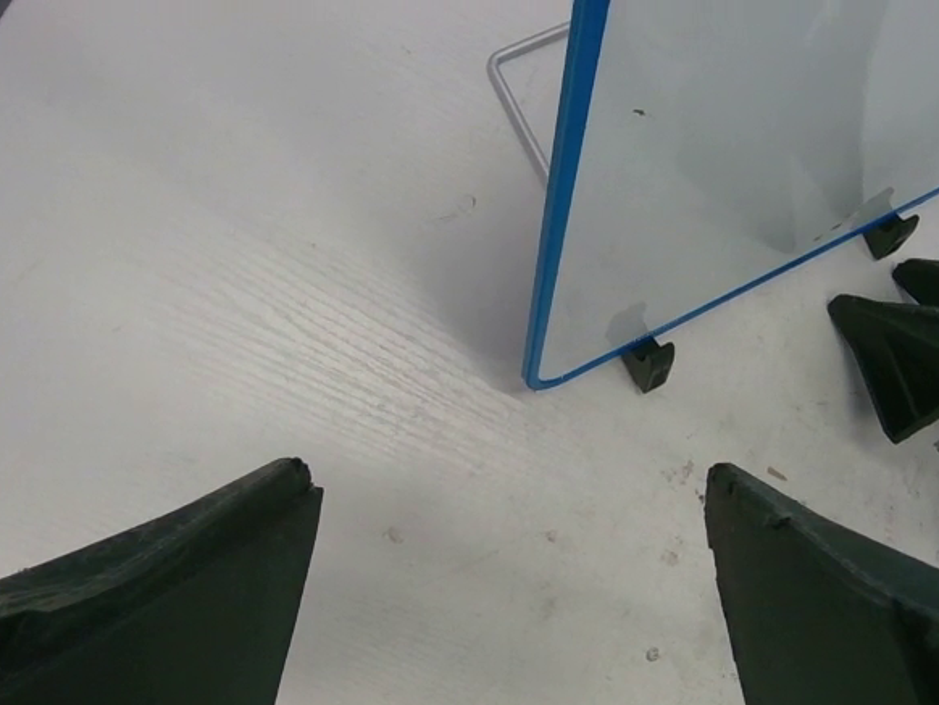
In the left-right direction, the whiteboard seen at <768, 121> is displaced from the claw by 7.7cm to the right.
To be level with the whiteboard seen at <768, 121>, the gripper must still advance 11.8cm.
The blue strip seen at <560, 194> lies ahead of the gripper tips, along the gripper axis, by 7.6cm.
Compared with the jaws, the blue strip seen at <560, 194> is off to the right.
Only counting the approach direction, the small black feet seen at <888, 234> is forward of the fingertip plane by 21.9cm.
